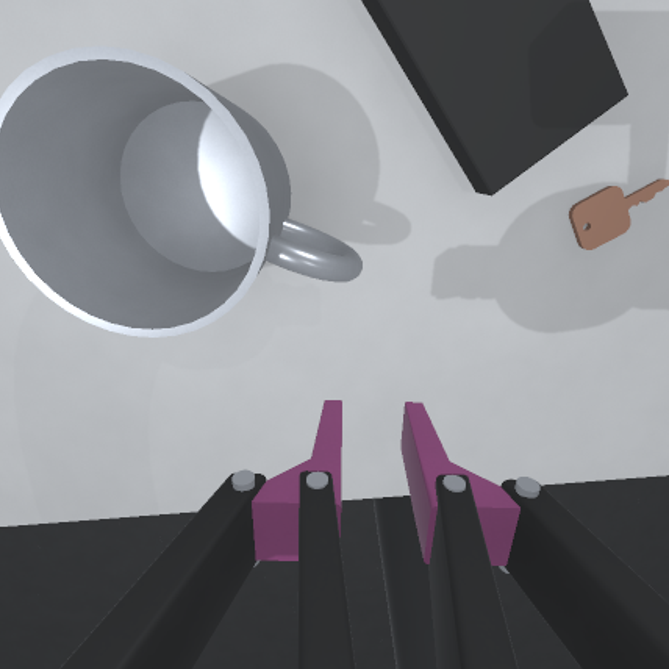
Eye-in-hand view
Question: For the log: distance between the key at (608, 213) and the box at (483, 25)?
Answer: roughly 0.111 meters

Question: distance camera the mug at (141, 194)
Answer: roughly 0.203 meters

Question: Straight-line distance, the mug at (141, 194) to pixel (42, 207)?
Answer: roughly 0.061 meters

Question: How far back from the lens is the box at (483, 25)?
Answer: roughly 0.163 meters

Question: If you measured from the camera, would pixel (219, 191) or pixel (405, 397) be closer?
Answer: pixel (219, 191)

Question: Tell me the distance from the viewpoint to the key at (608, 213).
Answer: roughly 0.210 meters

